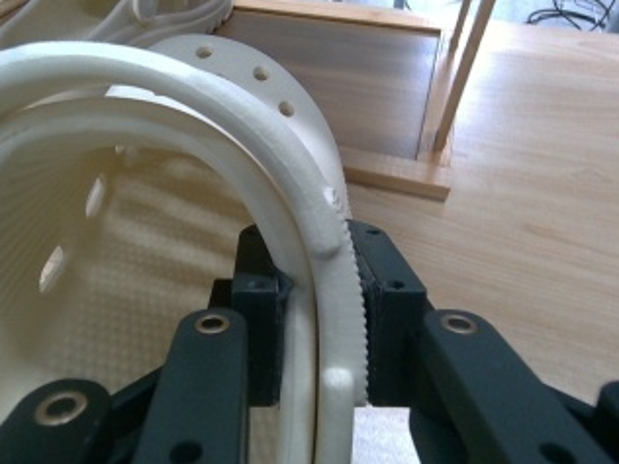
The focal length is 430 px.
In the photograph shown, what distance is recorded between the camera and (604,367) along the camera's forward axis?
0.648 feet

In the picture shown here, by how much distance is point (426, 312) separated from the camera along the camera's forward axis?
0.077 meters

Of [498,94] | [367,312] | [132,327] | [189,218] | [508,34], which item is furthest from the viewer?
[508,34]

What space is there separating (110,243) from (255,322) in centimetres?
12.7

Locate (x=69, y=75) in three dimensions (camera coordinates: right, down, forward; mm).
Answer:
(-43, -28, 72)

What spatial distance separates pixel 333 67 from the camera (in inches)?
13.62

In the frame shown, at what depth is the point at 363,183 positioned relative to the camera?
0.266 metres

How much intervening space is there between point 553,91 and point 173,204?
30.2cm

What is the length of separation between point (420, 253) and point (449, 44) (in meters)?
0.225

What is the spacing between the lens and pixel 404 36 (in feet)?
1.255

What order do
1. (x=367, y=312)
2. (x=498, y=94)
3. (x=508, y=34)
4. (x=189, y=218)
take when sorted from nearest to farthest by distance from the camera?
1. (x=367, y=312)
2. (x=189, y=218)
3. (x=498, y=94)
4. (x=508, y=34)

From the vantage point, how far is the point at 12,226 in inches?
4.19

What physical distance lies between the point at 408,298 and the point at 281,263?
0.97 inches

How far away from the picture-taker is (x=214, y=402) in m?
0.053

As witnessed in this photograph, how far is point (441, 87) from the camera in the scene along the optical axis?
32.5 centimetres

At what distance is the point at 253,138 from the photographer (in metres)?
0.074

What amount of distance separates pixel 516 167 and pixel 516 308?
0.107 metres

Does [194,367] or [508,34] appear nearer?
[194,367]

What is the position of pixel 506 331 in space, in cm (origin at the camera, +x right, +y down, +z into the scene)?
(9.1, 4.7, 20.6)

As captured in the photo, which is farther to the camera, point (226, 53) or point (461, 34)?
point (461, 34)

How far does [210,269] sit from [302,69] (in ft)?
0.733

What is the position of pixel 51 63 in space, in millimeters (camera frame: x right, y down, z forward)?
(-45, -29, 70)

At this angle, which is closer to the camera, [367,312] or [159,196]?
[367,312]
